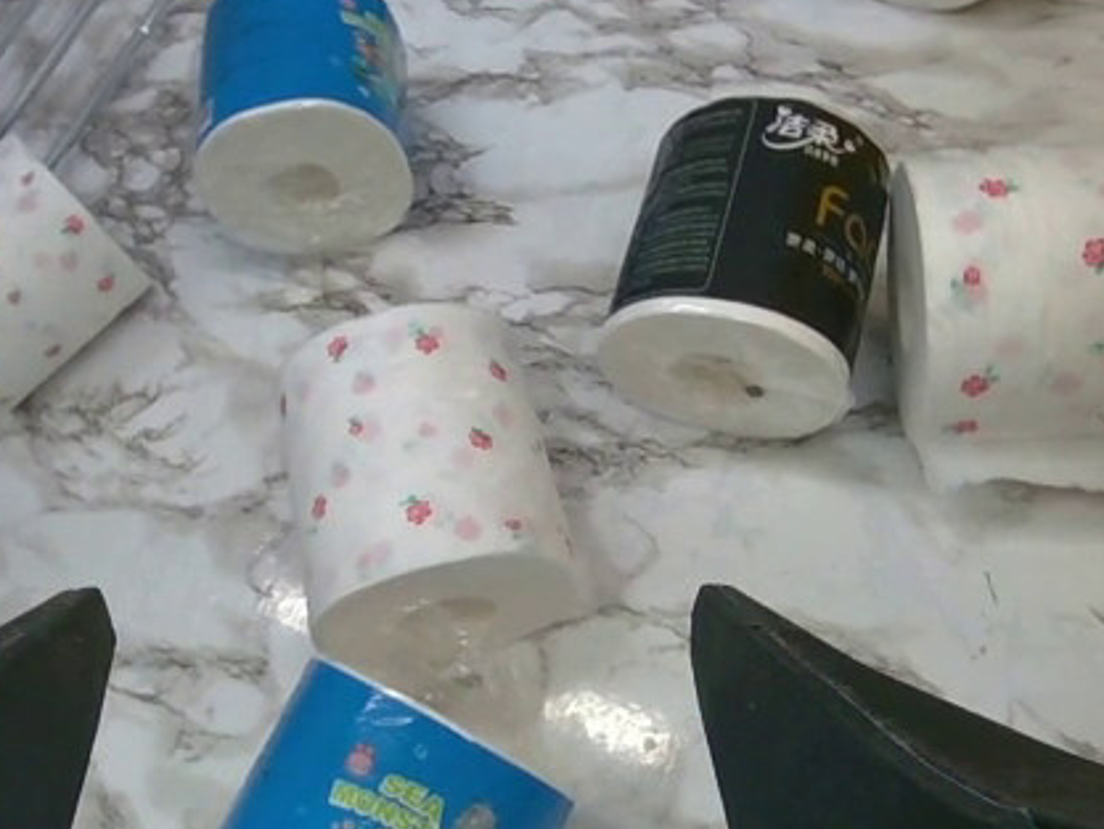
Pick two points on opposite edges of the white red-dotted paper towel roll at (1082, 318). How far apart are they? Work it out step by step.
Physical size ~ 12.0 cm
Opposite edges: (1082, 146), (1082, 486)
Size in the image = 486 - 146 = 340 px
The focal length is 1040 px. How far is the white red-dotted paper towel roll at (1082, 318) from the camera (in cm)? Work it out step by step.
Depth = focal length * physical size / size in the image = 1040 * 12.0 / 340 = 36.7 cm
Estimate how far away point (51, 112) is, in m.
0.718
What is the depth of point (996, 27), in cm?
50.7
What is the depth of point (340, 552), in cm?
38.2
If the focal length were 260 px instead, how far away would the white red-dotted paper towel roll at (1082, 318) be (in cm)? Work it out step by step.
Depth = focal length * physical size / size in the image = 260 * 12.0 / 340 = 9.2 cm
